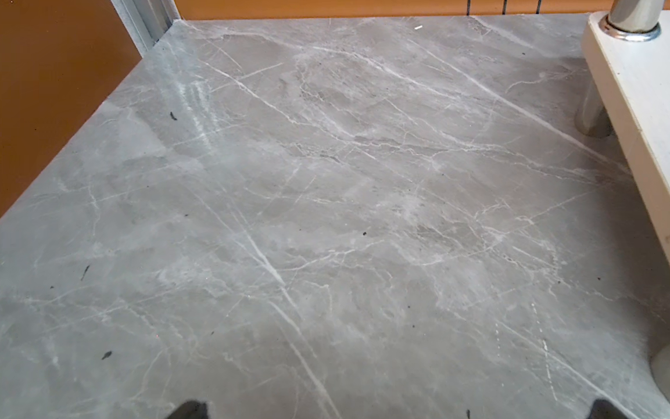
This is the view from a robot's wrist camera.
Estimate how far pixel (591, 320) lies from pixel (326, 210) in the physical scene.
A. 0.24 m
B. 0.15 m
B
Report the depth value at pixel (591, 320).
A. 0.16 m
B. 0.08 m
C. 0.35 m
A
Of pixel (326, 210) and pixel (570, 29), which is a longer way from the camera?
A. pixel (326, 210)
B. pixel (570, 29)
B
